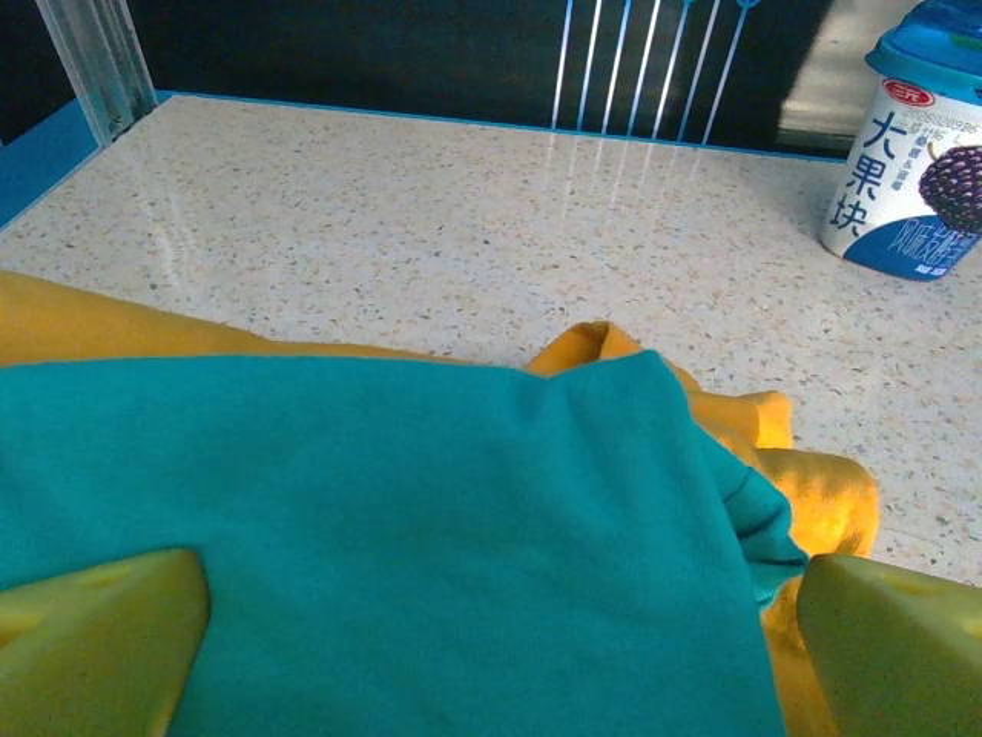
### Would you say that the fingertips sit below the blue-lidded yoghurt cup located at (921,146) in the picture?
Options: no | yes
yes

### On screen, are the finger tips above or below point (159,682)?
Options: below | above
above

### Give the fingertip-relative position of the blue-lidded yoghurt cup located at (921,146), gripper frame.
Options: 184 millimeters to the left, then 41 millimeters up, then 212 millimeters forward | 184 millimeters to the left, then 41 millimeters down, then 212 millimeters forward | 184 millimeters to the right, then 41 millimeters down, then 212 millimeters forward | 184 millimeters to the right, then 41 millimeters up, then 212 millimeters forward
184 millimeters to the right, then 41 millimeters up, then 212 millimeters forward

